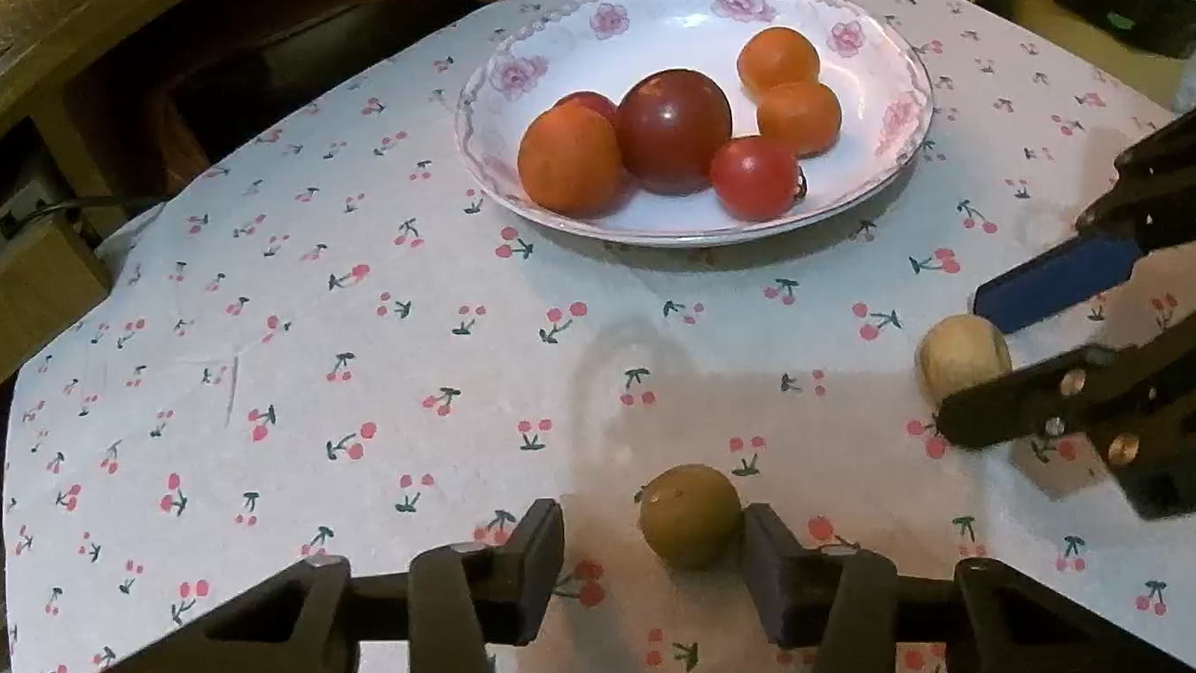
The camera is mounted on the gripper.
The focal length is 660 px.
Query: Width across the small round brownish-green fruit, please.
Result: 23 mm
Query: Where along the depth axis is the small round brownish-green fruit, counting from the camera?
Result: 141 mm
